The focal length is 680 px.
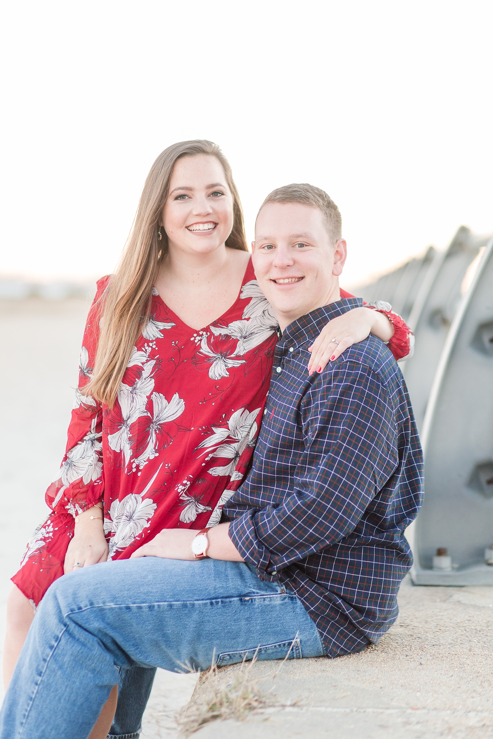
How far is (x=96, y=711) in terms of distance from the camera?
6.39 ft

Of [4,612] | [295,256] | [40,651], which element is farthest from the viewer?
[4,612]

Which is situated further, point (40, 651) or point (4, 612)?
point (4, 612)

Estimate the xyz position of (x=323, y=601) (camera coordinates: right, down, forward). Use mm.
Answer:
(239, 723, 2109)

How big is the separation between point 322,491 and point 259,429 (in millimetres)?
528

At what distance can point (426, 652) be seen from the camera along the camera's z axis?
93.2 inches

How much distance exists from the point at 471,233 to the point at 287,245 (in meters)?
3.22

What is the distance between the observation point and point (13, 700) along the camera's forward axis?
6.24 feet

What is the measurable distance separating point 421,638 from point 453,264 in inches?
141

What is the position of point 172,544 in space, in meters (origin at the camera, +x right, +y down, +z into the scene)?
(-0.24, 0.57, 2.21)

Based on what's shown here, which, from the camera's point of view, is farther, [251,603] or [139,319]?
[139,319]

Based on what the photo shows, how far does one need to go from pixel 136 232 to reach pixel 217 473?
3.50 ft

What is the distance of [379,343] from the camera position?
2.25 meters

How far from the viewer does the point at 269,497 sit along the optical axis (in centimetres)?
221

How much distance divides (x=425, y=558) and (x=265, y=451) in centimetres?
173

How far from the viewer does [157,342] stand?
266 cm

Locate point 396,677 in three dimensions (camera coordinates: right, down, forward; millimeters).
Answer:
(464, 953, 2092)

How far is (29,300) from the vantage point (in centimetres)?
4116

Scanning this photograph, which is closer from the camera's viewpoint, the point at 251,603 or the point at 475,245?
the point at 251,603

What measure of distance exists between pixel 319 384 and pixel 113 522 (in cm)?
105

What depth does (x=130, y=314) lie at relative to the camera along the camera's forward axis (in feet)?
8.80

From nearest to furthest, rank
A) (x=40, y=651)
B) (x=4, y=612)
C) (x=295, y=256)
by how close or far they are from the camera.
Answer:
1. (x=40, y=651)
2. (x=295, y=256)
3. (x=4, y=612)

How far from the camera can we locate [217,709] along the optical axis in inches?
73.3
